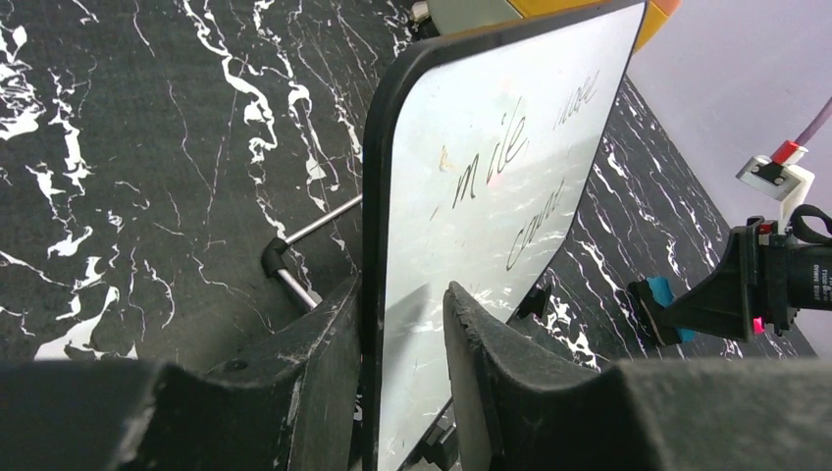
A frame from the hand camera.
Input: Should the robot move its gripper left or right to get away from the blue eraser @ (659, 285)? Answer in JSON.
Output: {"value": "left"}
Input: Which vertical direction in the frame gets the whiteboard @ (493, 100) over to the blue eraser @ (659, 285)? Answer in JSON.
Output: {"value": "down"}
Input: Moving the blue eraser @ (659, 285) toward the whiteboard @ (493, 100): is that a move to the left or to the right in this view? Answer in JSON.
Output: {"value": "left"}
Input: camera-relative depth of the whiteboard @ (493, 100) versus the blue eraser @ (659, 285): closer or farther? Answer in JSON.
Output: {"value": "closer"}
